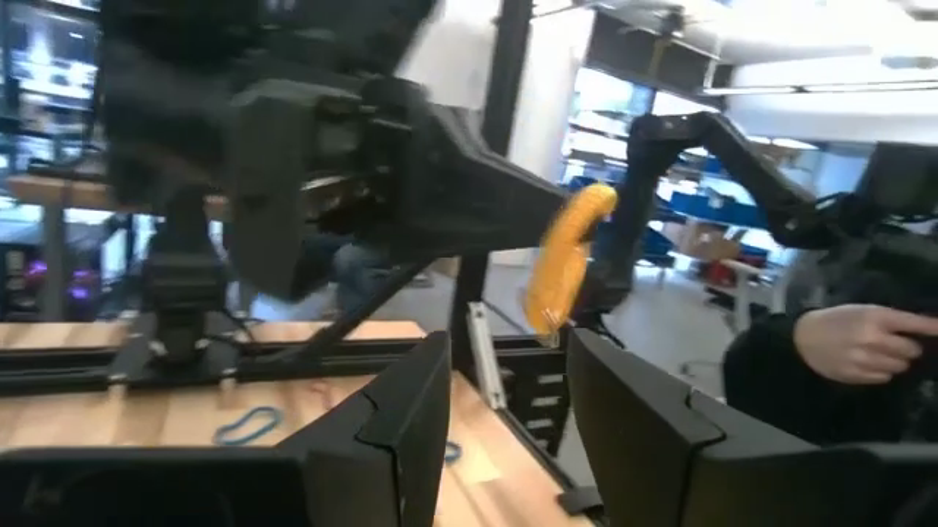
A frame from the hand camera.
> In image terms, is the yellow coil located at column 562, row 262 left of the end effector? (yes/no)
No.
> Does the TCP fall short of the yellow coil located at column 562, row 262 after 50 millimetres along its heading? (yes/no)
Yes.
